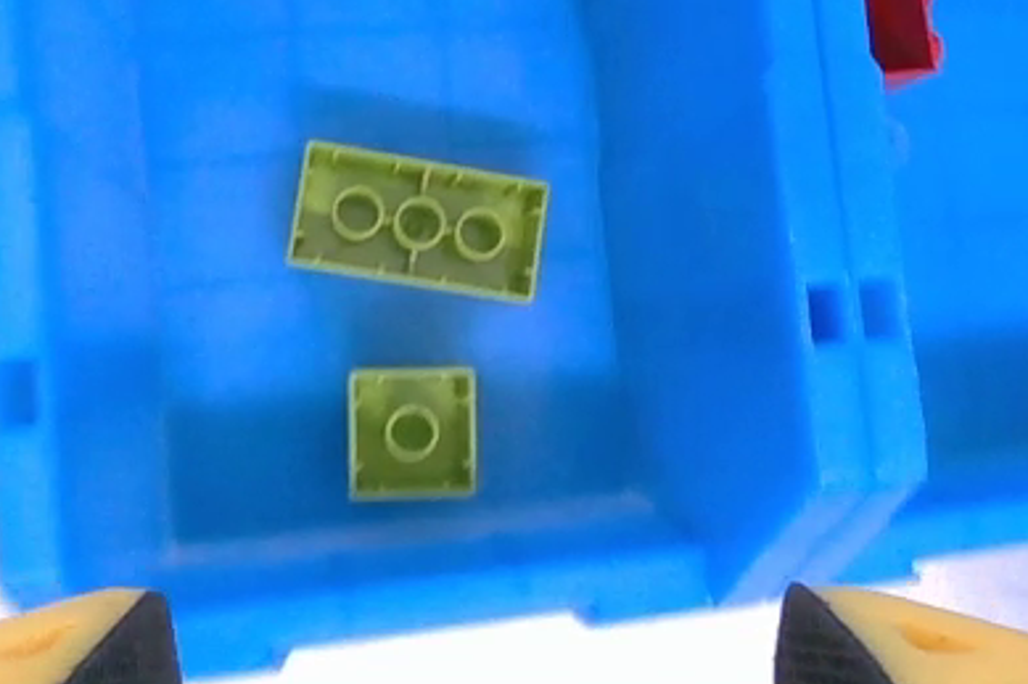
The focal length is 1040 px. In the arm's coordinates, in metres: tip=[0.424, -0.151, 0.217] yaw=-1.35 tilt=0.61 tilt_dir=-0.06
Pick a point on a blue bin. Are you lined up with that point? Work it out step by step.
Blue bin: pixel (698, 146)
Where the gripper would land if lowered straight down: (343, 477)
Gap right in the picture ≈ 0.074 m
Gap up in the picture ≈ 0.075 m
Picture right, in the arm's axes = (cos(yaw), sin(yaw)) = (cos(-1.35), sin(-1.35)) = (0.219, -0.976)
Picture up, in the arm's axes = (-sin(yaw), cos(yaw)) = (0.976, 0.219)
Move = gap right × picture right + gap up × picture up = 0.074 × (0.219, -0.976) + 0.075 × (0.976, 0.219) = (0.089, -0.056) m
Target = tip + move = (0.424, -0.151) + (0.089, -0.056) = (0.513, -0.207) m
Distance to move = √(0.089² + (-0.056)²) = 0.105 m
Lined up (within 0.02 m)? 0.105 ≥ 0.02, so no
